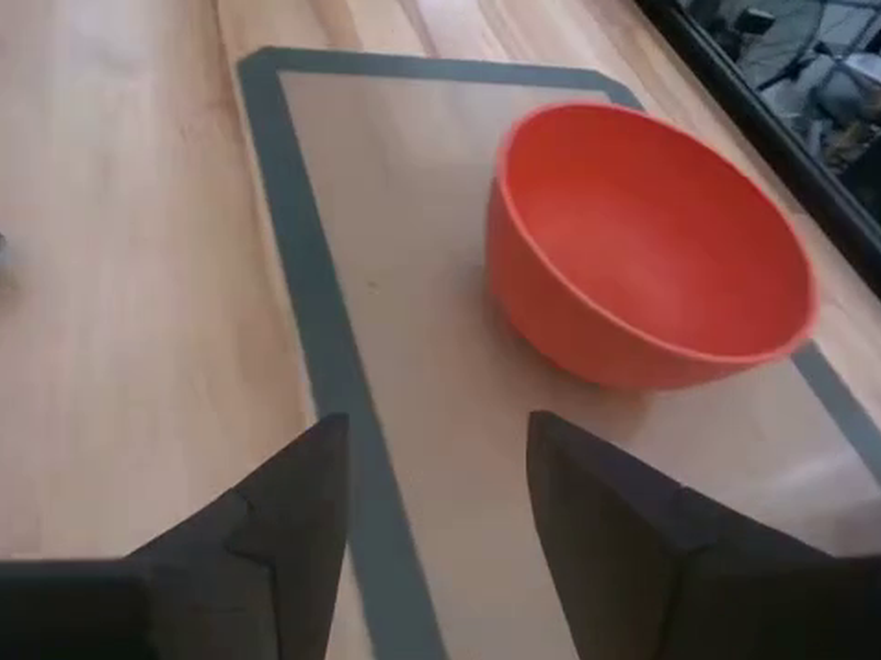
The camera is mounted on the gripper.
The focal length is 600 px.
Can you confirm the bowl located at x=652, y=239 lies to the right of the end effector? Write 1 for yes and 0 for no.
1
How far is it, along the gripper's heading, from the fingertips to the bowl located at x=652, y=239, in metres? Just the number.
0.221
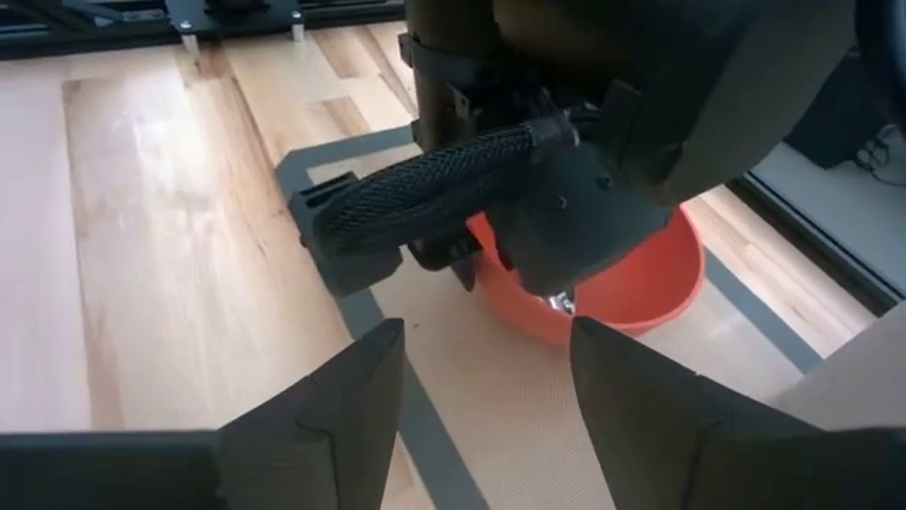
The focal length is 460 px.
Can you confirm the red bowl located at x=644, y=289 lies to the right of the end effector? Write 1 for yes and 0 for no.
1
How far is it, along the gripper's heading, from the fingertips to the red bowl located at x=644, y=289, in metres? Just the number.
0.195
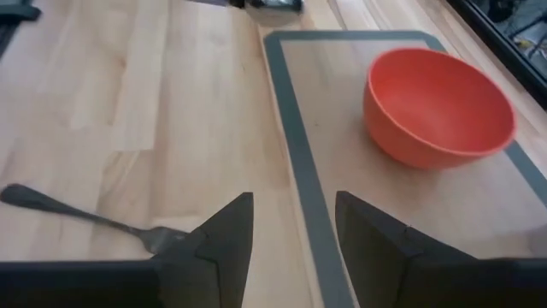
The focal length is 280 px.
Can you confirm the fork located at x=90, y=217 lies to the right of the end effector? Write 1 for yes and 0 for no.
0
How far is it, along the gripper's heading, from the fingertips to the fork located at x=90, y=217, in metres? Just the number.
0.118
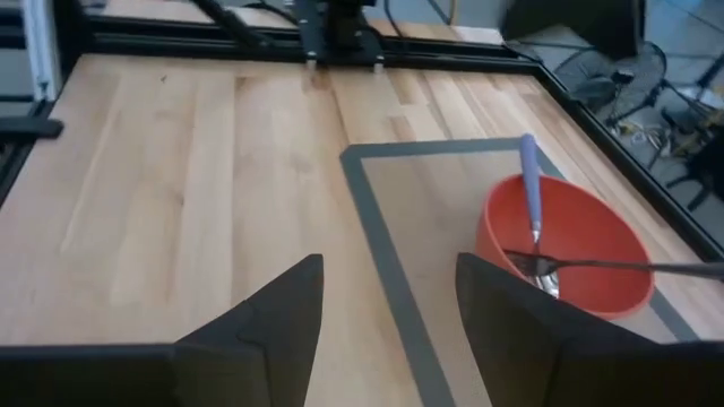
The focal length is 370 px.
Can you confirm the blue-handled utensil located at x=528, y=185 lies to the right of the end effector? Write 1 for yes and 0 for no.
1
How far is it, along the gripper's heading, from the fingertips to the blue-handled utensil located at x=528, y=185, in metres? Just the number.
0.234
